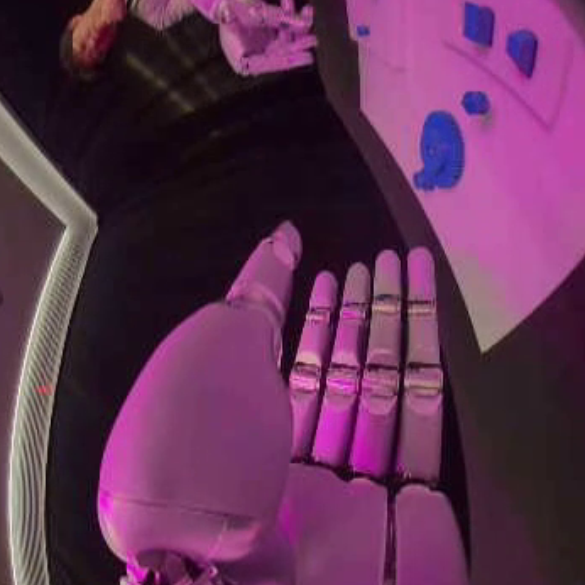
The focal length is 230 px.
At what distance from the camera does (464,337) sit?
22.4 centimetres

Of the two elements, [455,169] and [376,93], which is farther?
[376,93]

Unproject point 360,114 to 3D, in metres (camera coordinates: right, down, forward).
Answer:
(0.133, -0.270, 0.385)

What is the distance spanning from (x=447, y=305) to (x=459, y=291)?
3.4 cm

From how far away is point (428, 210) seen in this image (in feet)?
0.83

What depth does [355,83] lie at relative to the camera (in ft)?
1.17

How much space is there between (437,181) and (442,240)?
0.06 m

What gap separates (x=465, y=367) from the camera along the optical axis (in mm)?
224

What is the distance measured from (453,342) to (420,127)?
0.20m

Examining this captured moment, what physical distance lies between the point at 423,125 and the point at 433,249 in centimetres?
12.6

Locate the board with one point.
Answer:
[550,195]

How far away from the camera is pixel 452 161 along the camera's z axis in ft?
0.56

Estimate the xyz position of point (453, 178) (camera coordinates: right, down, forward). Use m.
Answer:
(0.152, -0.089, 0.181)

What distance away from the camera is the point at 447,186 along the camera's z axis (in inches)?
7.70

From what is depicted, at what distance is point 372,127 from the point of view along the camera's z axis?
35.0cm

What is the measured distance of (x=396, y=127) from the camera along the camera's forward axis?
27.3cm
